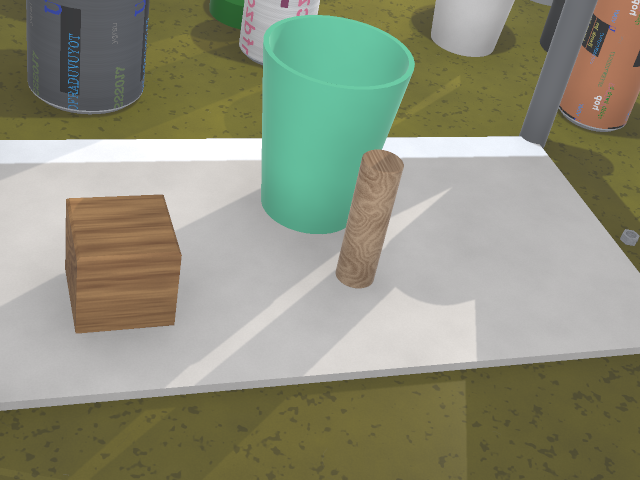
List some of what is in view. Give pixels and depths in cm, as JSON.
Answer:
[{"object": "cube", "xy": [121, 263], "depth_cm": 43.9}]

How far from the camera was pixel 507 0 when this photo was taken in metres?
0.750

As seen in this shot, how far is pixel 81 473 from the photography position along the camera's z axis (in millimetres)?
405

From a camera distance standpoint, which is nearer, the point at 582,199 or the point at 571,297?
the point at 571,297

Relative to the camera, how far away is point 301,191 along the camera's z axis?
530mm

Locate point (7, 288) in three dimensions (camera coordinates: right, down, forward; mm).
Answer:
(-152, 24, 476)

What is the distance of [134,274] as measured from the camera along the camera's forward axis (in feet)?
1.462

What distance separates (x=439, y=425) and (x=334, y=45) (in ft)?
0.725

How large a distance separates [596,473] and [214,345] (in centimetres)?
18.8

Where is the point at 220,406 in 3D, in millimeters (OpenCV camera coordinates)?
(-45, 76, 447)

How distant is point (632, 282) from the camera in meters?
0.566

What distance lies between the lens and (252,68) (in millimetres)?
702

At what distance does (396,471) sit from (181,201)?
207 mm

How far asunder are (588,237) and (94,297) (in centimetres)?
30.6

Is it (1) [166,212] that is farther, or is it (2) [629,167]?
(2) [629,167]

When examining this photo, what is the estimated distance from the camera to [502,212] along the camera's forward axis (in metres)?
0.601

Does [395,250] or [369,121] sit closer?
[369,121]

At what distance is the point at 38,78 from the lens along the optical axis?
23.95 inches
